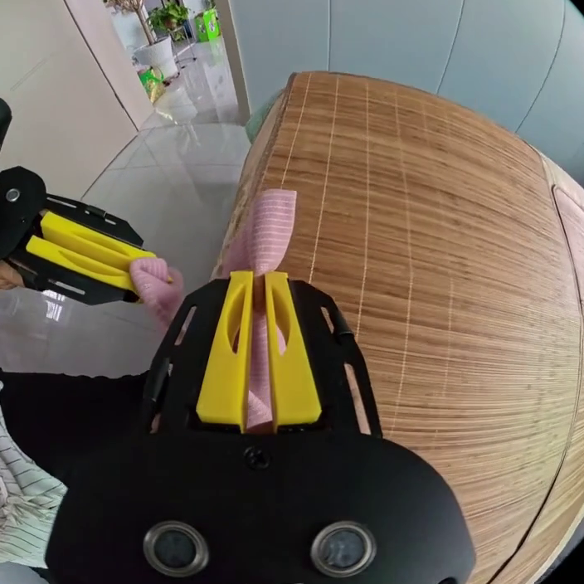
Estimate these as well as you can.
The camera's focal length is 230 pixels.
Out of point 184,404 and point 358,160, which is closer in? Answer in a sentence.
Between point 184,404 and point 358,160, the lens is nearest to point 184,404.

What's the distance to point 323,186 from the camera position? Answer in a sentence.
From the lens, point 323,186 is about 426 millimeters away.

Next, the distance between point 358,160 and point 381,350. Answer in a sentence.
Point 358,160 and point 381,350 are 384 millimeters apart.

Depth reading at point 295,86? Answer in a sentence.
Along the camera's viewing axis, point 295,86 is 504 millimeters out.

Report the depth value at point 420,182. Answer in a sentence.
Point 420,182 is at a depth of 436 millimeters.

distance camera point 381,350
Answer in a sentence.
The depth of point 381,350 is 350 millimeters.

